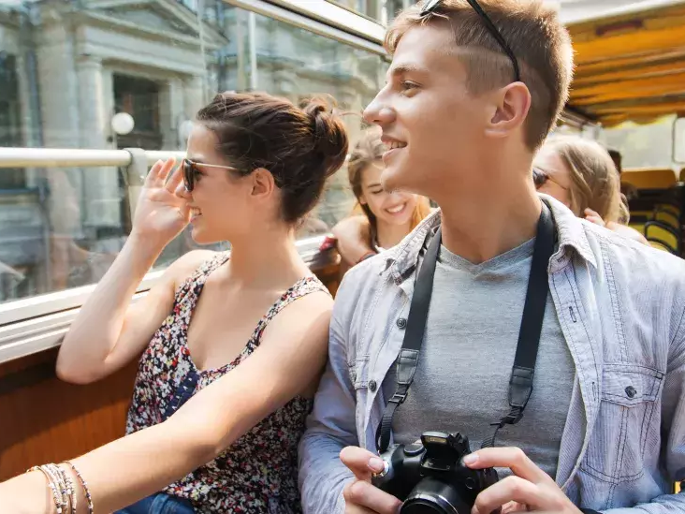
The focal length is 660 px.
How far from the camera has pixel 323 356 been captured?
155cm

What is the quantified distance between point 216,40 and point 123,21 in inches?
19.2

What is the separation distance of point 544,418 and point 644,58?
3338 mm

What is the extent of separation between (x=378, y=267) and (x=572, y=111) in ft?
15.9

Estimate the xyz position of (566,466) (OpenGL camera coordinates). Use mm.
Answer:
(349, -333, -1122)

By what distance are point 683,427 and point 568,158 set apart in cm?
168

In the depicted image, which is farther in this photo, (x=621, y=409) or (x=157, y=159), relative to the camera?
(x=157, y=159)

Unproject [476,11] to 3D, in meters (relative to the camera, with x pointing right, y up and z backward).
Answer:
(0.23, 0.42, -1.19)

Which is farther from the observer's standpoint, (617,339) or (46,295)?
(46,295)

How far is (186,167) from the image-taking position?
172cm

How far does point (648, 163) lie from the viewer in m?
7.49

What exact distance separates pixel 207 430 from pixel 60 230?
1362mm

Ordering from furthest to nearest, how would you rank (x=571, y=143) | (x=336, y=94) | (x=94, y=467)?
(x=336, y=94) → (x=571, y=143) → (x=94, y=467)

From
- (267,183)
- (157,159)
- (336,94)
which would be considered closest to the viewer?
(267,183)

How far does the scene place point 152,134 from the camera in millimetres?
2436

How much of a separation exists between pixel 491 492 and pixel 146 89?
2140mm

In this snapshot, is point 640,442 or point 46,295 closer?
point 640,442

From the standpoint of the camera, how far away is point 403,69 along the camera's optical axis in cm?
121

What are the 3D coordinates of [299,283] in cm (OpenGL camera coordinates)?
(-11, -7, -171)

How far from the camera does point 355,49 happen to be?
339cm

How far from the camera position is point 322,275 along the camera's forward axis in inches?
121

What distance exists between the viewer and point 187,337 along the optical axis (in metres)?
1.69

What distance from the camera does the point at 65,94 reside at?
2500 mm
